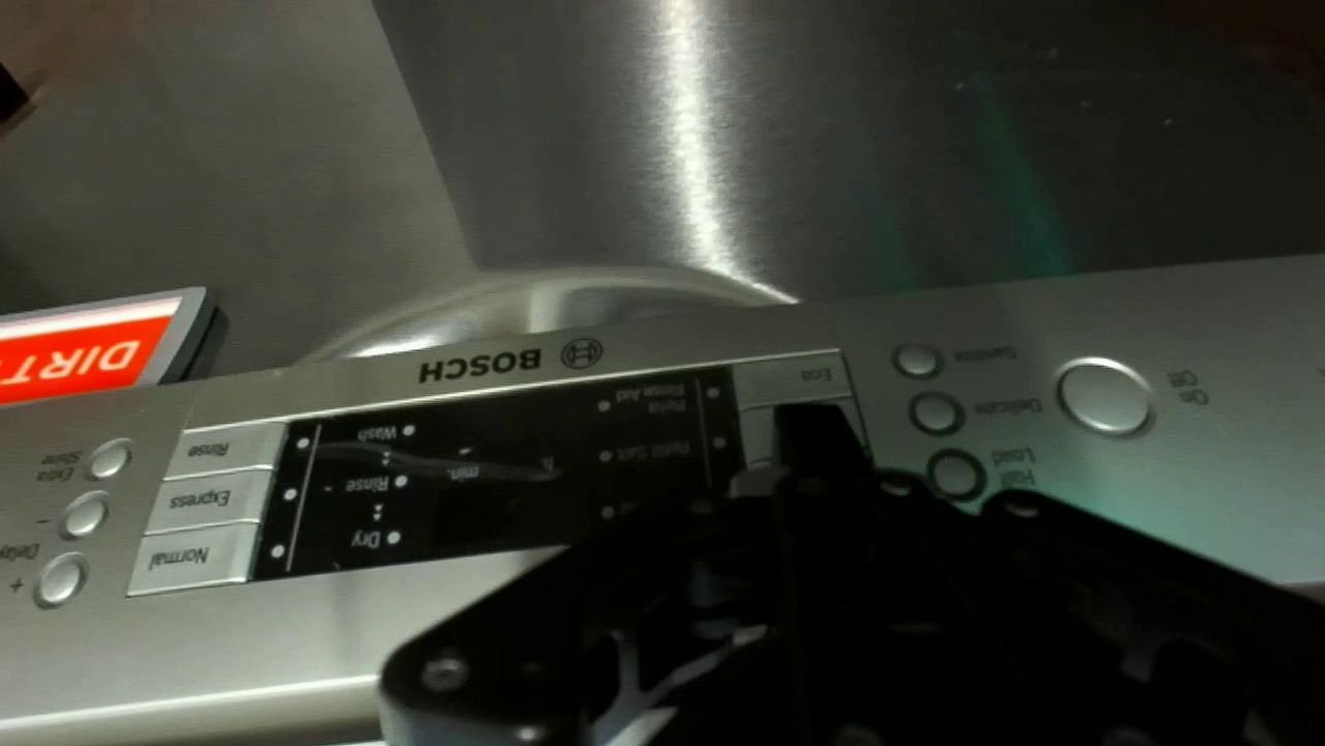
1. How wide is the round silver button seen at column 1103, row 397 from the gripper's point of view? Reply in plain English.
23 millimeters or so.
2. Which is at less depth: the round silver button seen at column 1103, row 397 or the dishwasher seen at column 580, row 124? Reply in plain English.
The round silver button is closest.
